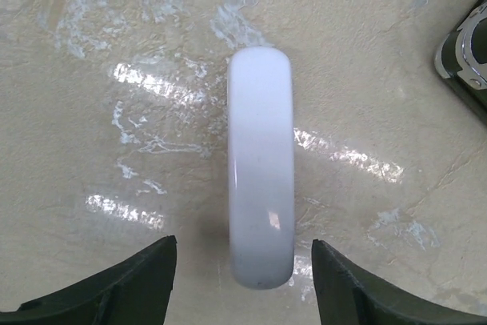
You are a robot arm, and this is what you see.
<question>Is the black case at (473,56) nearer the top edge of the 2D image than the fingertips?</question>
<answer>Yes.</answer>
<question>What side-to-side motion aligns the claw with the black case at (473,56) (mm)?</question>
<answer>104 millimeters to the right or so.</answer>
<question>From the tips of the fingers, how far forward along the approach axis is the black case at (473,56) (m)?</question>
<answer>0.057 meters from the fingertips.</answer>
